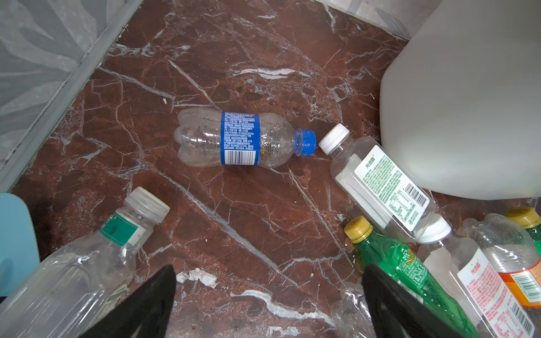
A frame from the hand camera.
Moving the green-labelled bottle located at <384, 251> only sideways to close the gap with the blue-labelled bottle located at <218, 137>, does it go left or right?
Answer:
left
Tap the green-labelled bottle located at <384, 251> on its side nearest the blue-labelled bottle located at <218, 137>. Does it scoot left or right as the camera sees it?
Answer:
right
